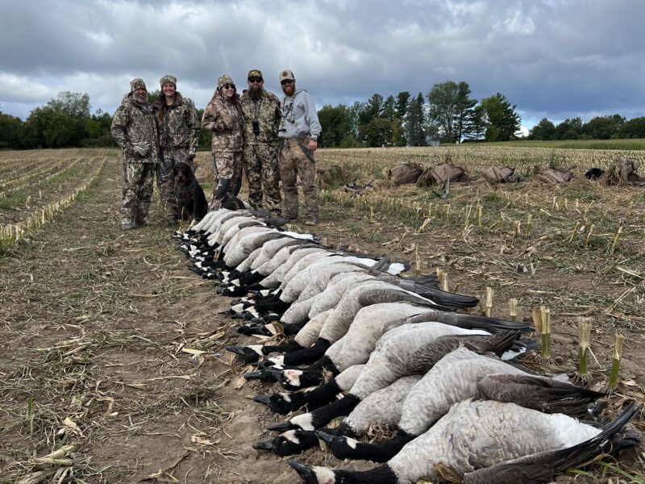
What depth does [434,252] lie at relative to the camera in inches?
241

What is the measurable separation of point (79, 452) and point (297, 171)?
6467 millimetres

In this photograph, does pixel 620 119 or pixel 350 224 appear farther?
pixel 620 119

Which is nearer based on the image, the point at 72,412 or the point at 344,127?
the point at 72,412

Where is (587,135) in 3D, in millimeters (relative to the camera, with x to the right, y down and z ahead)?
(36107, -14454, 65000)

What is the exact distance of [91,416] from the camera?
9.48ft

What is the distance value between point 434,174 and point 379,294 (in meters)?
10.3

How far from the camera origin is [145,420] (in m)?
2.85

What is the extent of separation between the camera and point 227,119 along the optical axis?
27.1 ft

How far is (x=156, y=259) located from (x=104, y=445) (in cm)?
409

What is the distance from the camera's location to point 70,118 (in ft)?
240

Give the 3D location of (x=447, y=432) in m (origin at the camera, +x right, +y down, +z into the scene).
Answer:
(0.52, 0.79, 1.97)

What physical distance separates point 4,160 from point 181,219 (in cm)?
3134

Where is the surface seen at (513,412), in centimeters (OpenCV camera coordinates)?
(78, 69, 194)

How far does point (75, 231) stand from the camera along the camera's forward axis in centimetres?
845

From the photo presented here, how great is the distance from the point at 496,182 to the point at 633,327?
8.81 m

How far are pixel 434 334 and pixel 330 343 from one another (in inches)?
34.7

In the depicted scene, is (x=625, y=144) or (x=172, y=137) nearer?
(x=172, y=137)

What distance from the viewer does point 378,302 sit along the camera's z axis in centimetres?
305

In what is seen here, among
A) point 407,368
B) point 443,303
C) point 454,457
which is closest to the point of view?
point 454,457

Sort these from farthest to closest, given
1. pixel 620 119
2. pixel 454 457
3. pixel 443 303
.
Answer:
1. pixel 620 119
2. pixel 443 303
3. pixel 454 457

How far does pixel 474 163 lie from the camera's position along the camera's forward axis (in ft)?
61.5

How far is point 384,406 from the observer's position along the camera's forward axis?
2369 millimetres
